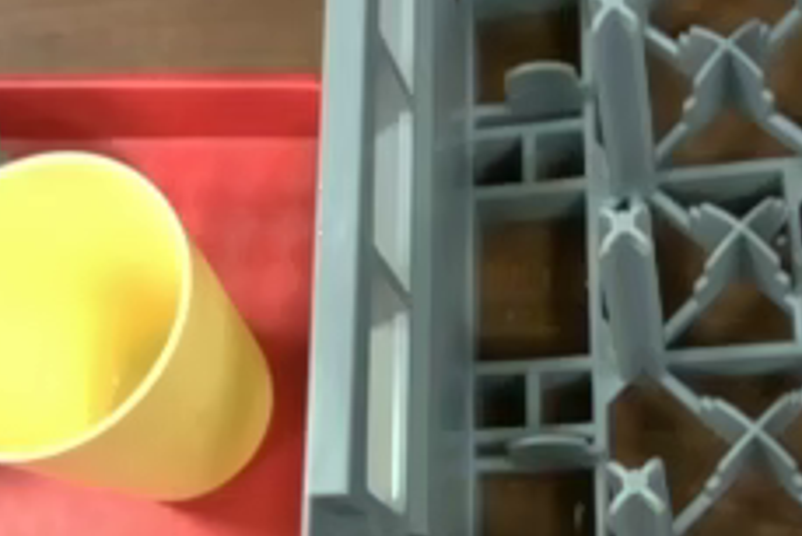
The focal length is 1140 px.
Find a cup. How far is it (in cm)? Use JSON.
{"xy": [78, 355], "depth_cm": 31.6}
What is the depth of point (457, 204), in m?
0.308
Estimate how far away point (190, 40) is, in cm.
38.3
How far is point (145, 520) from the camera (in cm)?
33.4
